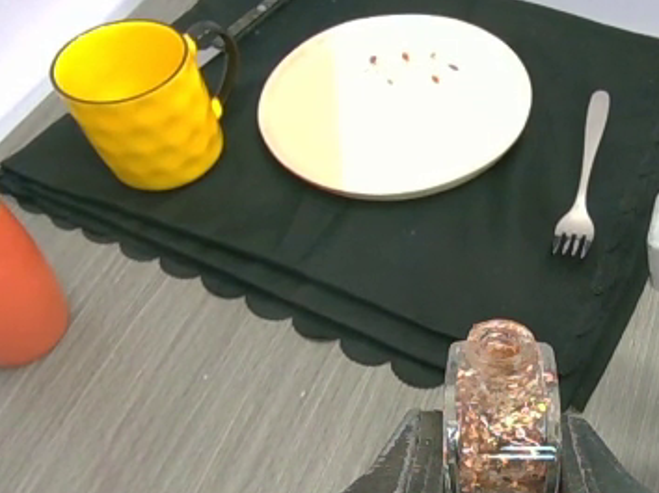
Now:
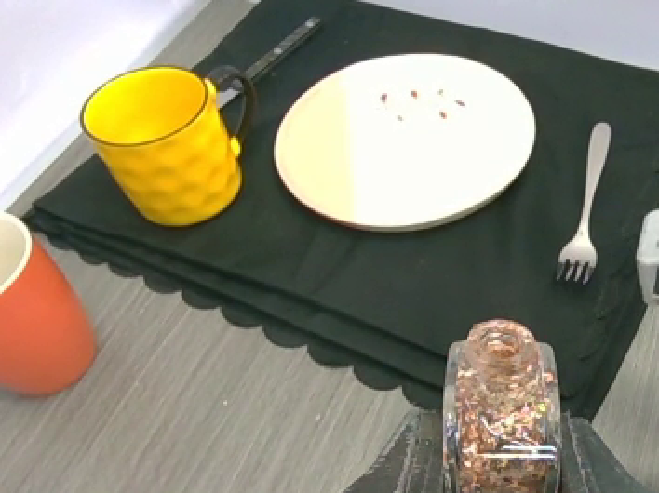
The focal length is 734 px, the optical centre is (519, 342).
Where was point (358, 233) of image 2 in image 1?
[346, 201]
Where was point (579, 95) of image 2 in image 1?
[577, 62]
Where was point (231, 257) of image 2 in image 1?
[212, 224]
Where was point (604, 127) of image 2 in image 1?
[602, 95]
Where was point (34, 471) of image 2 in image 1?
[3, 446]
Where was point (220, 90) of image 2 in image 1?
[200, 47]
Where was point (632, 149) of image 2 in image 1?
[631, 119]
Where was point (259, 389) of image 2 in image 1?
[241, 363]
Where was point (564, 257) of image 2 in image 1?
[561, 230]
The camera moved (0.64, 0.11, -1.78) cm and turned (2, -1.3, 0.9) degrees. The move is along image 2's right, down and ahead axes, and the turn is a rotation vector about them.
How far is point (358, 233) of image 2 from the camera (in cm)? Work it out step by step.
In image 1: (346, 201)
Lens distortion: small
Corrected for the turn = (346, 201) rotated by (-2, 1.3, -0.9) degrees = (363, 231)
Disparity in x = 363 − 358 = 5 px, too small to triangulate
Depth by eye ≈ 54.2 cm
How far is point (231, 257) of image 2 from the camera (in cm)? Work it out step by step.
In image 1: (212, 224)
Lens distortion: small
Corrected for the turn = (212, 224) rotated by (-2, 1.3, -0.9) degrees = (231, 256)
Disparity in y = 256 − 257 = -1 px, too small to triangulate
Depth by eye ≈ 52.9 cm
